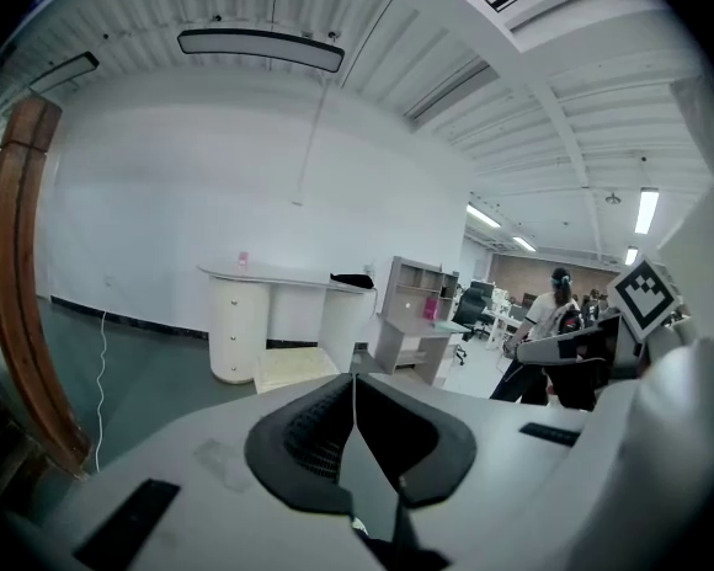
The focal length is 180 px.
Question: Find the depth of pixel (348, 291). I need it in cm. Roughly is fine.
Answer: Around 117 centimeters.

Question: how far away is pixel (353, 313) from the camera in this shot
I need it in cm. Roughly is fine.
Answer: Around 123 centimeters.

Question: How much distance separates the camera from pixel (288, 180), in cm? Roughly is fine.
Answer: Around 130 centimeters.

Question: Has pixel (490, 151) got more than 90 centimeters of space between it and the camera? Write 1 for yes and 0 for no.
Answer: 1

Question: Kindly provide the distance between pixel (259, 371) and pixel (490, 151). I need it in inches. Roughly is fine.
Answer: Around 117 inches.

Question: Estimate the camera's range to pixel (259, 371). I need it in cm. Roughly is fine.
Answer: Around 68 centimeters.

